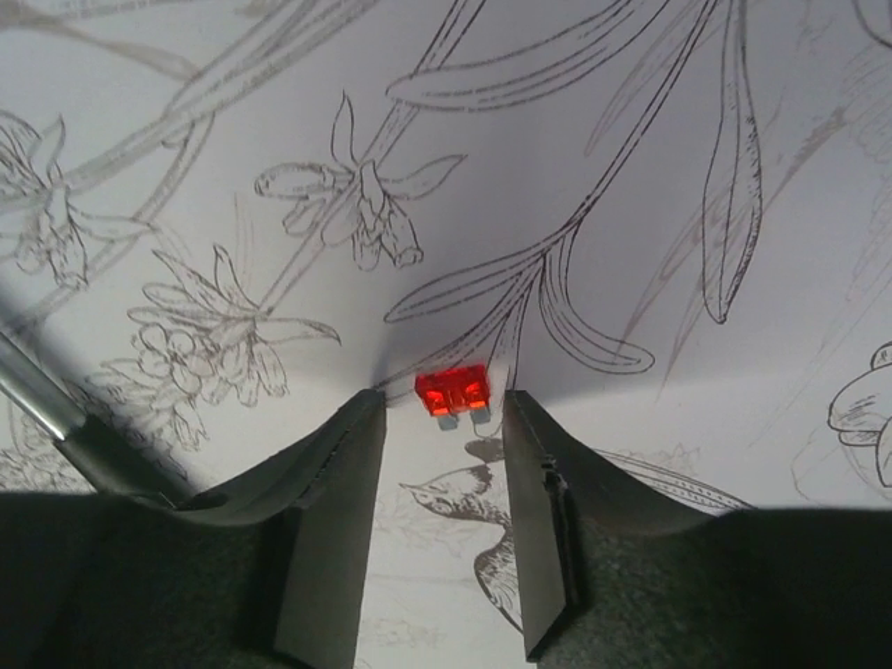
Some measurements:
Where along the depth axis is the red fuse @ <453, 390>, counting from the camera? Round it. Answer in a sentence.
The z-distance from the camera to the red fuse @ <453, 390> is 0.15 m.
